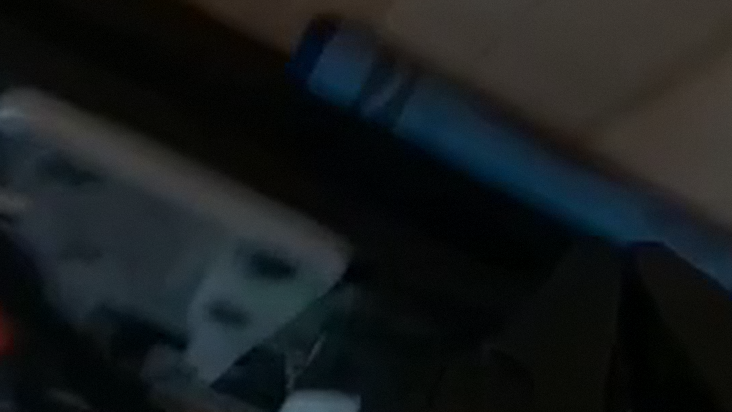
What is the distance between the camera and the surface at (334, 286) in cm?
13.3

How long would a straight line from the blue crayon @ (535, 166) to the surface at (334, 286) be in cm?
3.5

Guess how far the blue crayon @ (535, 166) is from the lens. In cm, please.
12.1

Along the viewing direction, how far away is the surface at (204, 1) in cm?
12.7

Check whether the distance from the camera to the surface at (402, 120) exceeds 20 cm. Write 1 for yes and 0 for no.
0

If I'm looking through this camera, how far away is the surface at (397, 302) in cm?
13.8

